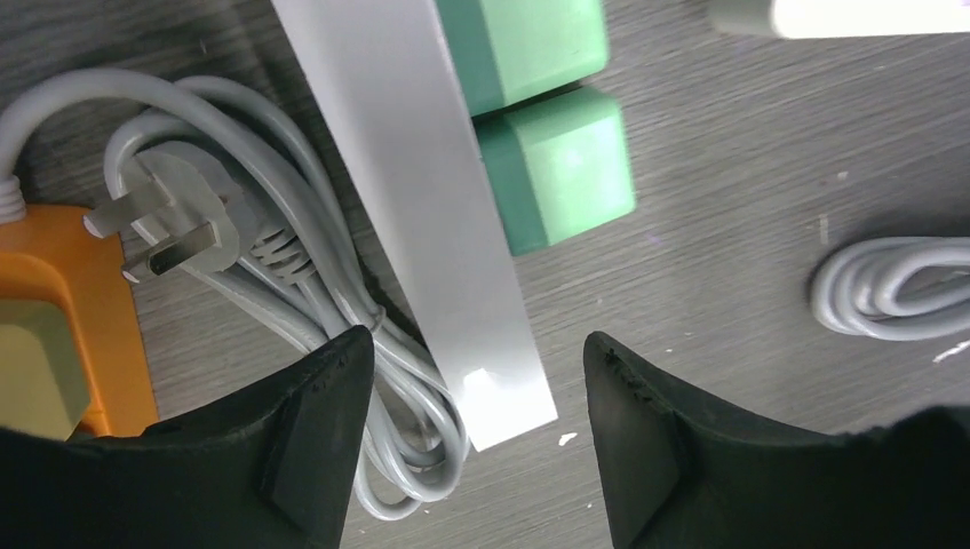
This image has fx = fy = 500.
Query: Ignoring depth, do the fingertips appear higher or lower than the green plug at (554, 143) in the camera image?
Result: Lower.
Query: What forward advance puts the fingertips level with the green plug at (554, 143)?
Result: 39 millimeters.
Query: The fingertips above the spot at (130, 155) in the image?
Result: No.
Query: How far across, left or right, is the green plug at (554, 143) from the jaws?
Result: 23 millimeters right.
